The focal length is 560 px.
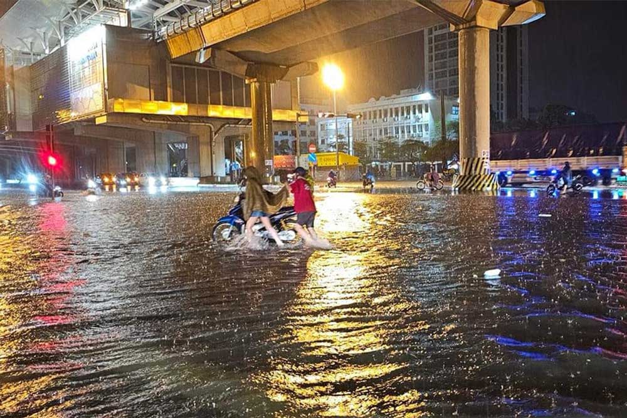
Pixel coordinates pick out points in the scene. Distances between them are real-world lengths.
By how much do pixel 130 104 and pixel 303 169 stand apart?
1789 inches

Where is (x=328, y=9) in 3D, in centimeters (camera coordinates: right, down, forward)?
(87, -1183, 3316)

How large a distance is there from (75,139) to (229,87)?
25124 millimetres

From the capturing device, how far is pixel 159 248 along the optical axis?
1071cm

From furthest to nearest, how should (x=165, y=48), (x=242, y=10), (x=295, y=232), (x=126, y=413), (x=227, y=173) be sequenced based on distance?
(x=227, y=173) → (x=165, y=48) → (x=242, y=10) → (x=295, y=232) → (x=126, y=413)

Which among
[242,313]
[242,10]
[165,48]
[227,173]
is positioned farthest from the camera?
[227,173]

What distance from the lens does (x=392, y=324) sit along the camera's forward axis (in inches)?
207

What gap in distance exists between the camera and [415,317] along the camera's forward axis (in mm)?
5477

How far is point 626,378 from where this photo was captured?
12.7 feet

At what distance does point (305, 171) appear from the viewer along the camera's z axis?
33.2 ft

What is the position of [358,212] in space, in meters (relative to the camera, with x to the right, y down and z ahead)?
(1.42, 0.12, 17.66)

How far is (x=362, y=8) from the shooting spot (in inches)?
1272

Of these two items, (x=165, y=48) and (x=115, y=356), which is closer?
(x=115, y=356)

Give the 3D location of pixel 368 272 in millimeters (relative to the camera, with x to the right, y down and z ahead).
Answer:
(764, 882, 7785)

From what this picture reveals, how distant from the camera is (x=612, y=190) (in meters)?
26.2

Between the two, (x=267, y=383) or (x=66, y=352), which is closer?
(x=267, y=383)

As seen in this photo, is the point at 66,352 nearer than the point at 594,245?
Yes

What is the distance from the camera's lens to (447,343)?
4.67 m

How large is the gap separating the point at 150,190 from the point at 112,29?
18.9 m

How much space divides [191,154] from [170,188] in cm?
1121

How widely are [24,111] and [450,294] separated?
7762 cm

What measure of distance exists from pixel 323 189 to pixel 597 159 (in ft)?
53.5

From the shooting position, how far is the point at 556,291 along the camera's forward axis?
21.2ft
